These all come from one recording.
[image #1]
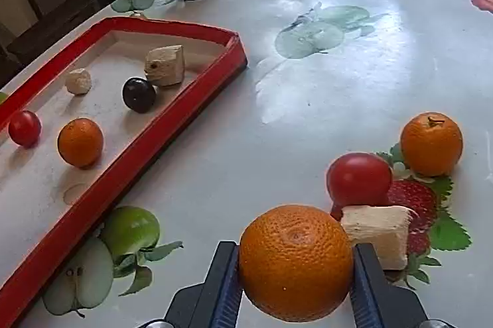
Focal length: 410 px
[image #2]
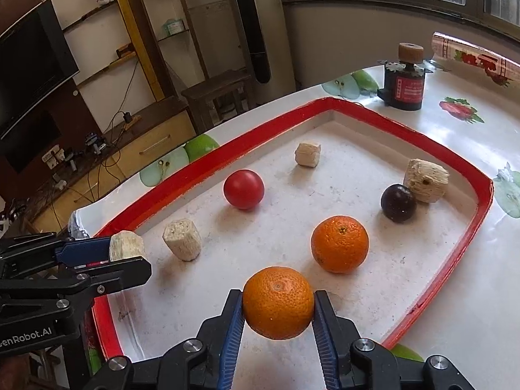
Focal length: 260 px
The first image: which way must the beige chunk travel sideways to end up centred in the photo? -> right
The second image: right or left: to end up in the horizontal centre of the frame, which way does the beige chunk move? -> left
